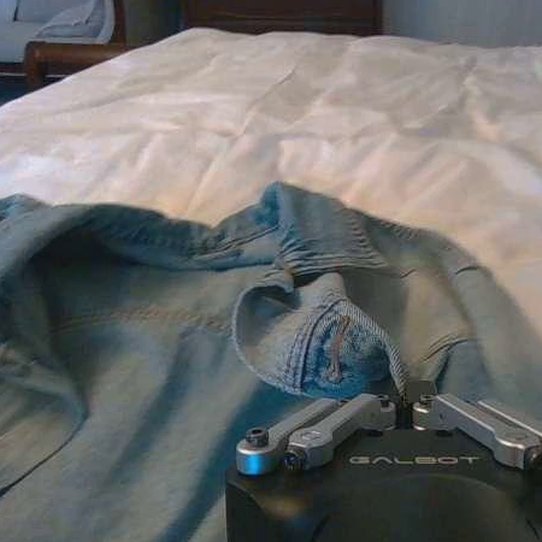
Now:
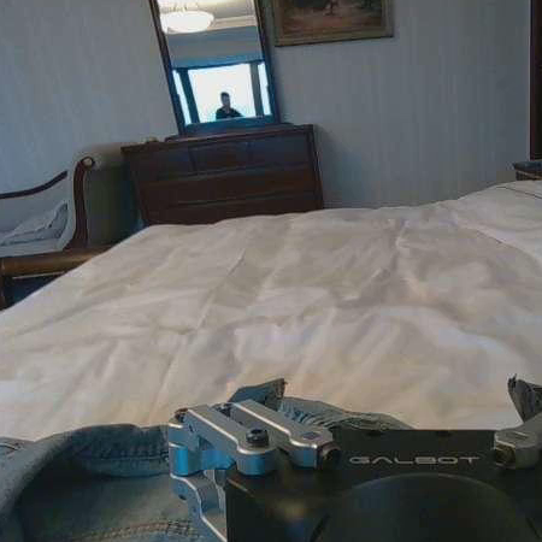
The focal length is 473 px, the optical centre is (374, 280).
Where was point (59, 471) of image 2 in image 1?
[88, 244]
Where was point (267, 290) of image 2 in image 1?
[319, 108]
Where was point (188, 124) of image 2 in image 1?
out of view
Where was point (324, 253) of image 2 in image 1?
[383, 80]
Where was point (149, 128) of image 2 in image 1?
out of view
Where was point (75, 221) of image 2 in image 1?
[113, 17]
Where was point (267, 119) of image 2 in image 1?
out of view
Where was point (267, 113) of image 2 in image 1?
out of view
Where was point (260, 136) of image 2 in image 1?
out of view
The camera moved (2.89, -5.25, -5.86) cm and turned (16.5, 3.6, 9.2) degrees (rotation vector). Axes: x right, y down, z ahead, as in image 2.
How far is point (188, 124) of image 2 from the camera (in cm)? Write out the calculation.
Match in image 1: out of view, so can't triangulate
Depth by eye ≈ 318.9 cm
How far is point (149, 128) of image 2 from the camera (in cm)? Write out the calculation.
Match in image 1: out of view, so can't triangulate
Depth by eye ≈ 320.3 cm
